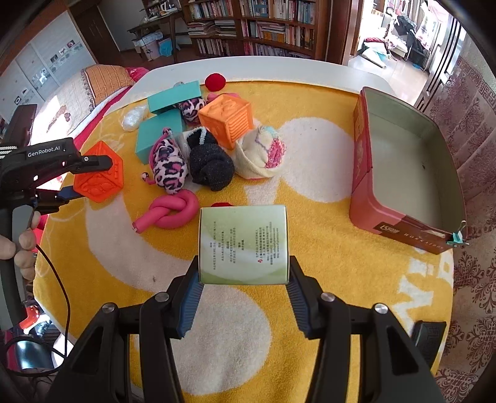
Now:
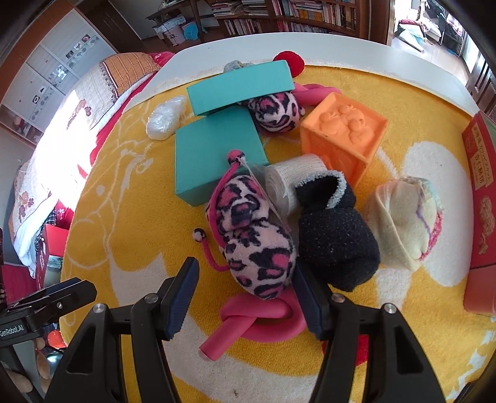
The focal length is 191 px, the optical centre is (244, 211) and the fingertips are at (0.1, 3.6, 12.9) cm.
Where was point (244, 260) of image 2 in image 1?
[160, 167]
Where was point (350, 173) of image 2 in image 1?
[222, 132]
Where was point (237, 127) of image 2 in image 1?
[172, 119]
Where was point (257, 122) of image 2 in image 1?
[183, 116]
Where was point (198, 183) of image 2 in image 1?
[147, 146]
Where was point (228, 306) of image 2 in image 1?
[152, 203]
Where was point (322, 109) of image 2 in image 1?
[212, 103]
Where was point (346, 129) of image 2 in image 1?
[221, 110]
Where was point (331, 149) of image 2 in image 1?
[211, 121]
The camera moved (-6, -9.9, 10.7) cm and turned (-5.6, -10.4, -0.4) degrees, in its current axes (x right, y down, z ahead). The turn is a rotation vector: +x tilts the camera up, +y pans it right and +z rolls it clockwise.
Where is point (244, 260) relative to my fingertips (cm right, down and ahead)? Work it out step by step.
Match in image 1: (160, 167)
Lens distortion: too large to triangulate
Estimated depth ≈ 10.4 cm
Right of the camera = (x − centre x) × depth ÷ focal length = (244 − 244) × 10.4 ÷ 191 = 0.0 cm
Down from the camera = (y − centre y) × depth ÷ focal length = (260 − 211) × 10.4 ÷ 191 = 2.7 cm
Offset = (right, down, depth) − fingertips = (0.0, 2.7, 10.4) − (0.1, 3.6, 12.9) = (-0.1, -0.9, -2.5) cm
Would closing now pinch that exact spot? maybe
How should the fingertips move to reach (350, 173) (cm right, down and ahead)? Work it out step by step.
Match in image 1: (222, 132)
Lens distortion: too large to triangulate
Estimated depth ≈ 11.6 cm
Right of the camera ≈ 7.4 cm
Down from the camera ≈ -2.7 cm
Offset = (right, down, depth) − fingertips = (7.4, -2.7, 11.6) − (0.1, 3.6, 12.9) = (7.3, -6.3, -1.3) cm
Would closing now pinch that exact spot? no
